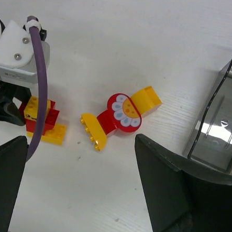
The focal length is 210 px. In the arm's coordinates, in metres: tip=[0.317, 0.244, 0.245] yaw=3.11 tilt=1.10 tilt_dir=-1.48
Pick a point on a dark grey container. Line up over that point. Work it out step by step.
Dark grey container: pixel (225, 126)
Spot straight below the gripper: (117, 149)
Offset right in the image ≈ 0.169 m
Offset up in the image ≈ 0.030 m
Image right, in the arm's axes = (cos(yaw), sin(yaw)) = (cos(3.11), sin(3.11)) = (-1.000, 0.032)
Image up, in the arm's axes = (-sin(yaw), cos(yaw)) = (-0.032, -1.000)
Move = offset right × image right + offset up × image up = 0.169 × (-1.000, 0.032) + 0.030 × (-0.032, -1.000) = (-0.170, -0.025) m
Goal = tip + move = (0.317, 0.244) + (-0.170, -0.025) = (0.147, 0.219) m
Length of the move = √((-0.170)² + (-0.025)²) = 0.172 m
Lined up already (within 0.02 m)? 0.172 ≥ 0.02, so no
